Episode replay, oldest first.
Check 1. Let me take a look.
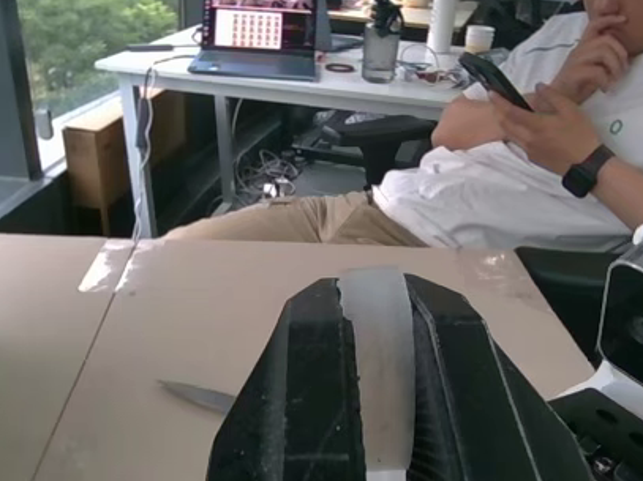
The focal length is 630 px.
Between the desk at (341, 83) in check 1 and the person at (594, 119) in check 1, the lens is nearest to the person.
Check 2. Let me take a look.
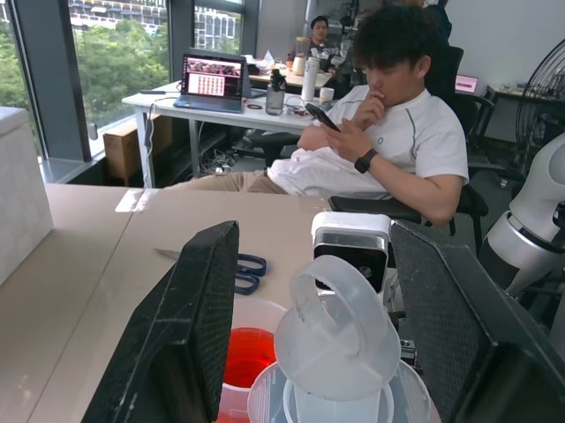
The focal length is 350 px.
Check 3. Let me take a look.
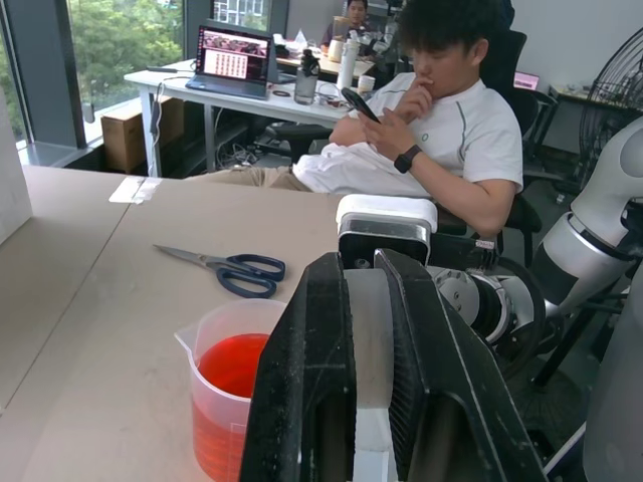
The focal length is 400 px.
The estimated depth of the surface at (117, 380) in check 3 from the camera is 0.336 meters.
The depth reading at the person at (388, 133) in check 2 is 1.012 meters.
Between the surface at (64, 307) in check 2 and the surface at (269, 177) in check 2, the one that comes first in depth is the surface at (64, 307) in check 2.
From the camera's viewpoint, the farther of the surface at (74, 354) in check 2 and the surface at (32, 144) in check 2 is the surface at (32, 144) in check 2.
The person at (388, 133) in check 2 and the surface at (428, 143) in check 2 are 0.119 meters apart.
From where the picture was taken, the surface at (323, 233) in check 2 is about 0.217 meters away.
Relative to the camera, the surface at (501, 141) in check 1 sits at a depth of 1.003 meters.
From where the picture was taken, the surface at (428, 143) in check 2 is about 0.942 meters away.
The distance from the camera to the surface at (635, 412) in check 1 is 0.183 meters.
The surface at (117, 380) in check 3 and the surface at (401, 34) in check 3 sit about 0.968 meters from each other.
